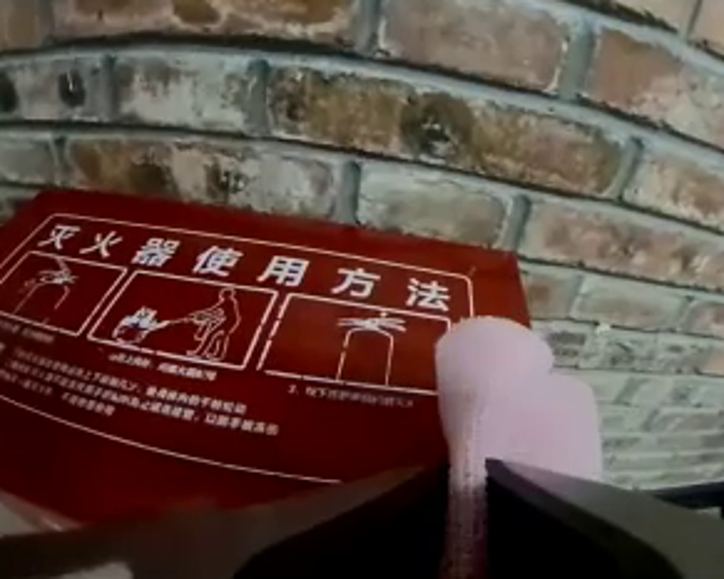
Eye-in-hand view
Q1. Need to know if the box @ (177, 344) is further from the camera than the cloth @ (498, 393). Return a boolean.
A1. True

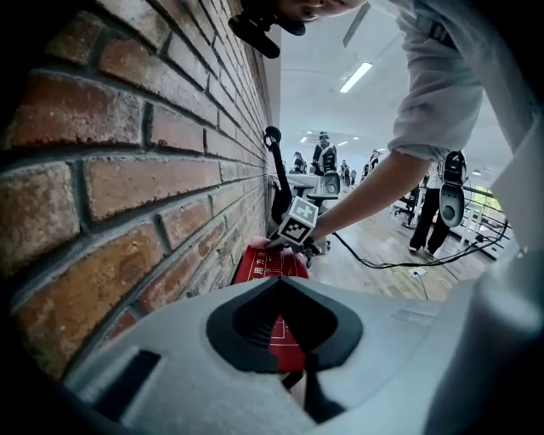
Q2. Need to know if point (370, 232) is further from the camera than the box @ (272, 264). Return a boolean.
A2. True

